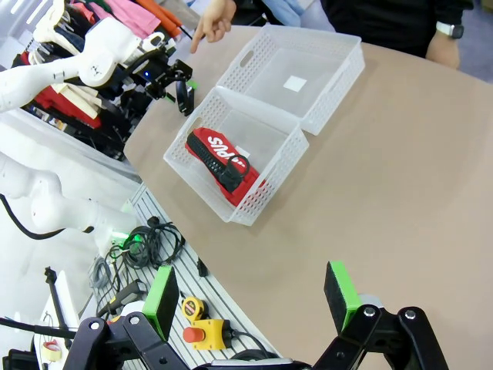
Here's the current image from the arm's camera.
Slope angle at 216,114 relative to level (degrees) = 80
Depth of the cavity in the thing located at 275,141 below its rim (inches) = 2.9
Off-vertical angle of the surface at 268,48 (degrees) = 8
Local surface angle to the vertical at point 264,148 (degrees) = 89
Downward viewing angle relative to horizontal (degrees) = 49
